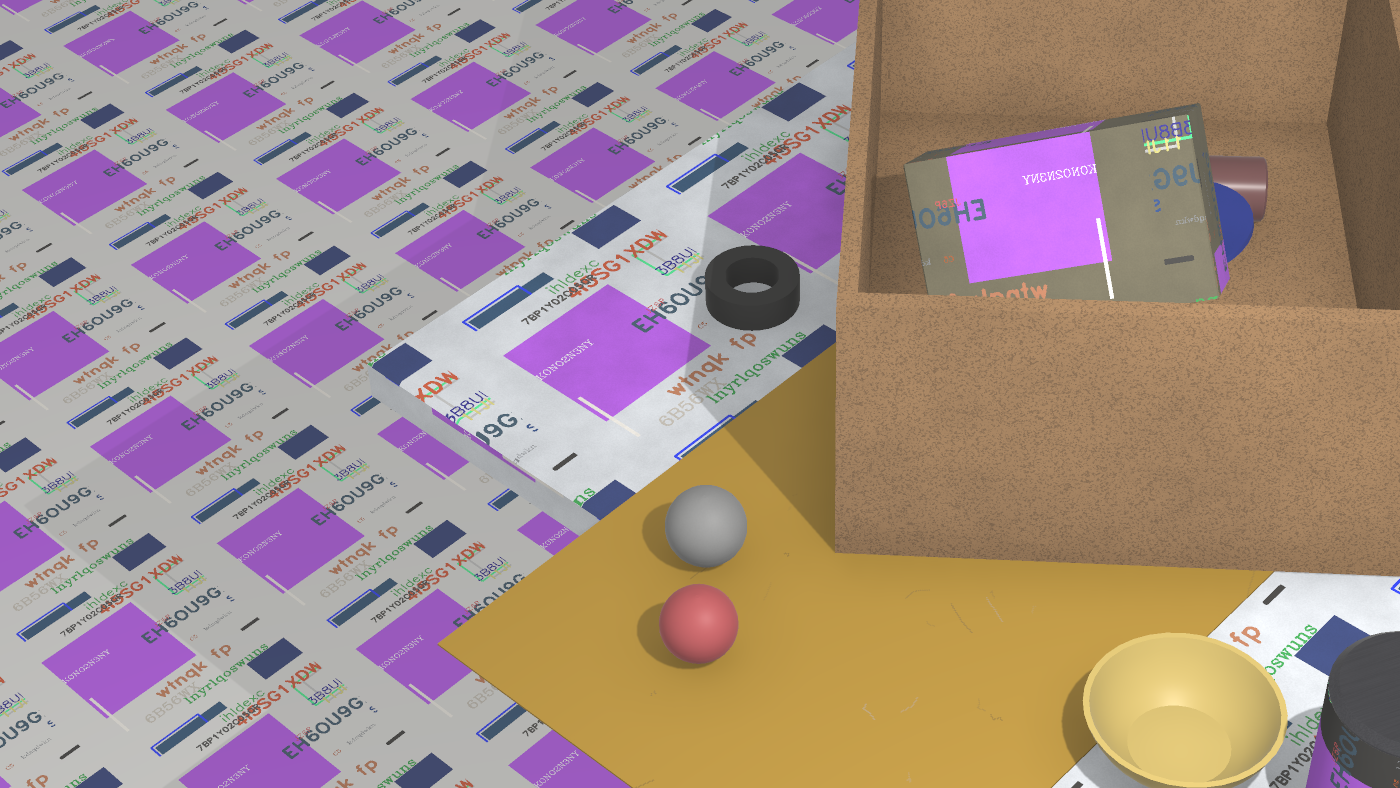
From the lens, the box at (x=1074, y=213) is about 1.30 m away.
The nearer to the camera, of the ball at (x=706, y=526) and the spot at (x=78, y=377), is the ball at (x=706, y=526).
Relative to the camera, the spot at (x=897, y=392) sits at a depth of 1.21 m.
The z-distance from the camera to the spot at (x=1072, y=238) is 1.30 m.
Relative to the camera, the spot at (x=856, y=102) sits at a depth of 1.30 m.
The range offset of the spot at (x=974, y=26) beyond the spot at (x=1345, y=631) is 0.28 m.
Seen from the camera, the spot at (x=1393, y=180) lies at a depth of 1.32 m.
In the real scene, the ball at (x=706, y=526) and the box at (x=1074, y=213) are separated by 0.26 m, point to point.
